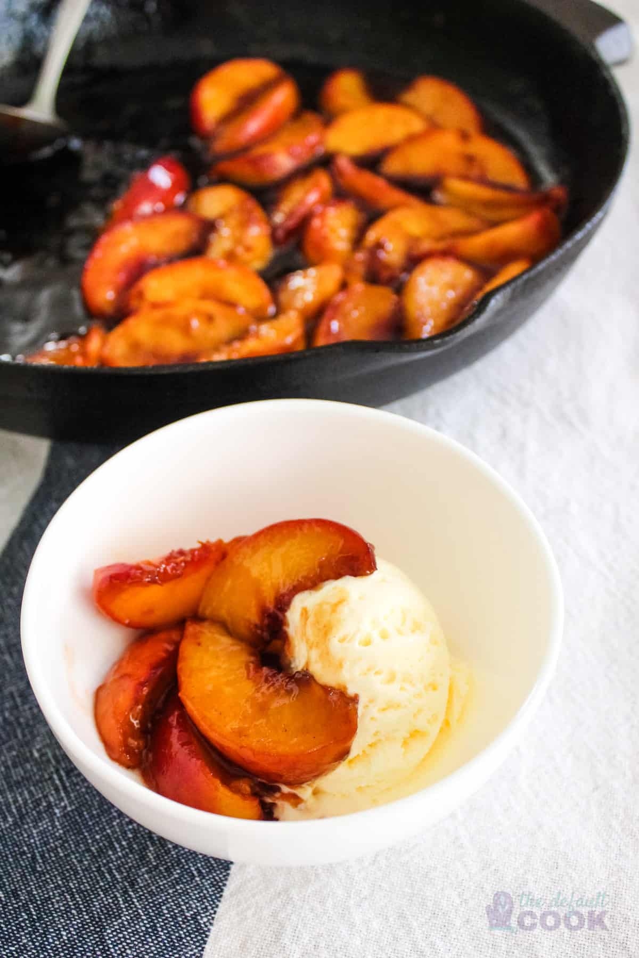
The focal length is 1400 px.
(1) How much more remote from the camera is the white ceramic bowl seen at (252, 495) than the bowl rim seen at (315, 825)? Answer in cm.
Solution: About 9.4 cm.
(2) How much more remote from the camera is the spot at pixel (375, 329) than the caramelized peach slice seen at (262, 708)? Answer in cm.
Solution: About 13.4 cm.
(3) What's the distance from my viewpoint to the scoop of vanilla ice cream? Answer in cm.
Solution: About 33.8 cm.
(4) distance the scoop of vanilla ice cream seen at (382, 676) and the caramelized peach slice seen at (262, 708)
Answer in cm.
Solution: About 3.2 cm.
